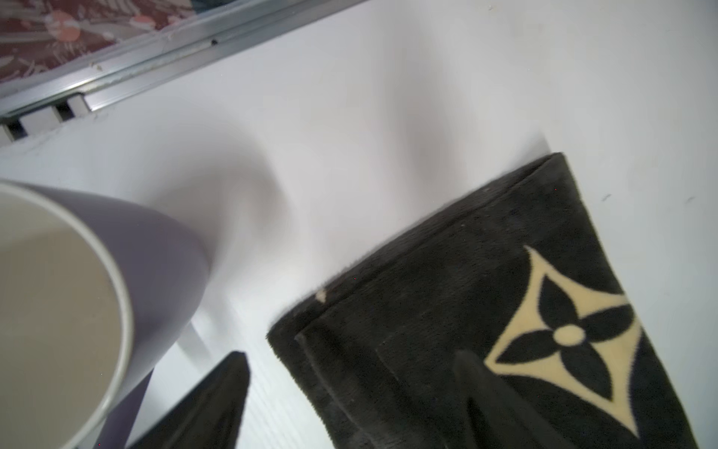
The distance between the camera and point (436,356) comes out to 20.3 cm.
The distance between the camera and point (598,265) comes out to 22.8 cm.
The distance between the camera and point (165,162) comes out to 18.7 cm.
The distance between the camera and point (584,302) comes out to 22.7 cm.
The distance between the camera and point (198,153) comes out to 19.0 cm.
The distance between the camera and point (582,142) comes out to 23.9 cm.
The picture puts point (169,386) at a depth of 18.4 cm.
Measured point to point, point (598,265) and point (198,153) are 35.3 cm apart.
